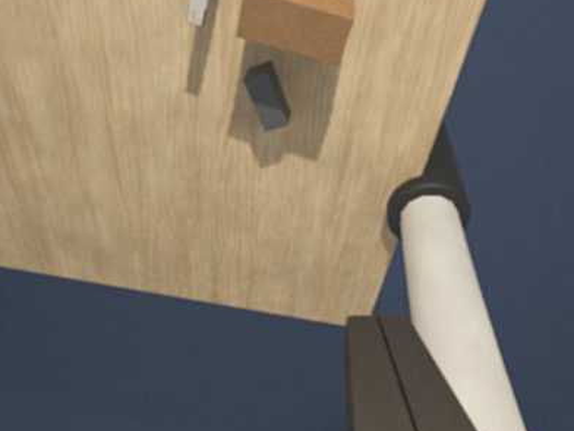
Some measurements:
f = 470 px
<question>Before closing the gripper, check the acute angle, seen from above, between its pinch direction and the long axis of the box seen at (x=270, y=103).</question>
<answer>69 deg</answer>
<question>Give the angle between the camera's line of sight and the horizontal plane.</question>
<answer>52 deg</answer>
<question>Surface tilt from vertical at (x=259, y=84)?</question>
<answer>89 deg</answer>
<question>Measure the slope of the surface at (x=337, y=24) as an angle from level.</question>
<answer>1 deg</answer>
